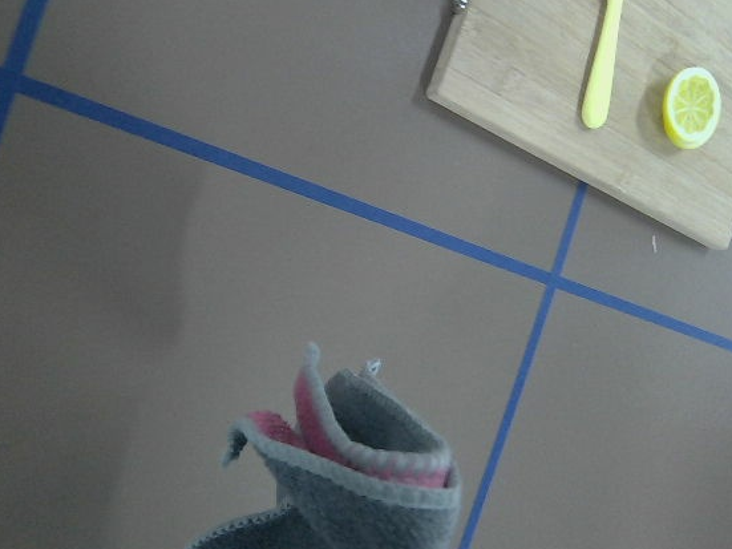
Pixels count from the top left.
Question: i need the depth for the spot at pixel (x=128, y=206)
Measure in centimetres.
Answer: 35.8 centimetres

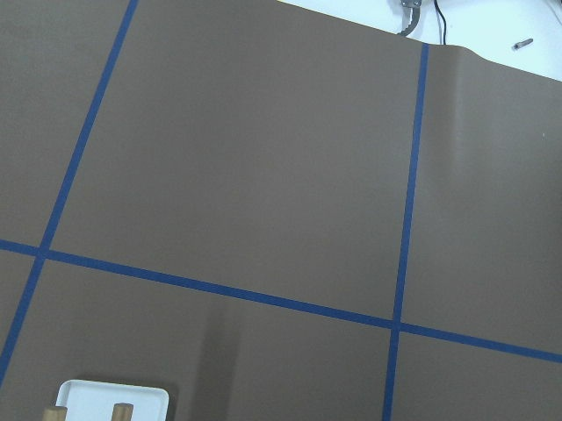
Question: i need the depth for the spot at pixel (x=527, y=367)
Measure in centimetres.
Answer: 48.7 centimetres

